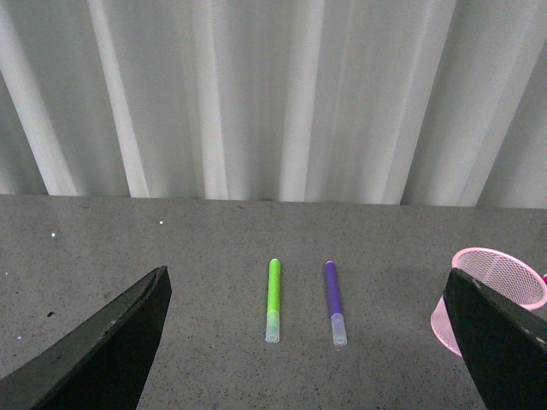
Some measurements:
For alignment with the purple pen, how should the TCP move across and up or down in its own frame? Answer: Right 0.069 metres, then down 0.252 metres
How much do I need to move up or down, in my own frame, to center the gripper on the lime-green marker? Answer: Down 0.247 metres
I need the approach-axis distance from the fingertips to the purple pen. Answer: 0.241 metres
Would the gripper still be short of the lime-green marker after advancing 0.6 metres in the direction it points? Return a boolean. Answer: False
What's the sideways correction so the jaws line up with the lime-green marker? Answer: Left 0.008 metres
